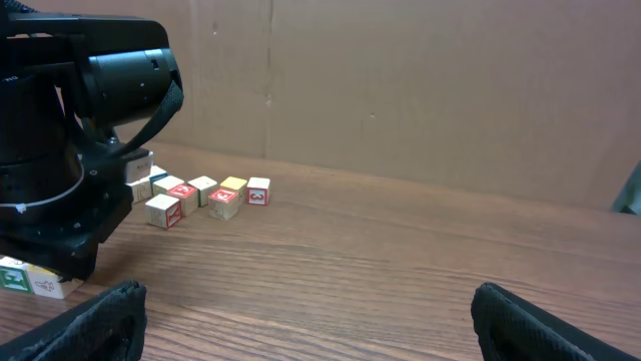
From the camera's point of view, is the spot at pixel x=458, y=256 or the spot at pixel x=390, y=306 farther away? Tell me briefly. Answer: The spot at pixel x=458, y=256 is the more distant one.
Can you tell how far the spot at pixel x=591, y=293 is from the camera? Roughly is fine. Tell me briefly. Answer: Somewhere near 0.38 metres.
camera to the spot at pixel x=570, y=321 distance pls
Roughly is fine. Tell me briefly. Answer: Depth: 0.34 metres.
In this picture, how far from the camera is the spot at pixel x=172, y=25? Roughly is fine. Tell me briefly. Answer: 0.56 metres, roughly.
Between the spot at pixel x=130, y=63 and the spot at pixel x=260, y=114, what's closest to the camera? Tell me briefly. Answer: The closer one is the spot at pixel x=130, y=63.
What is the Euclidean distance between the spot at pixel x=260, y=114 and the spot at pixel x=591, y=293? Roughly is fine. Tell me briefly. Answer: It's about 0.55 metres.
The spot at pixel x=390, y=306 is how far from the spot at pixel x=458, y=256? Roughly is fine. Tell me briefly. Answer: I get 0.14 metres.
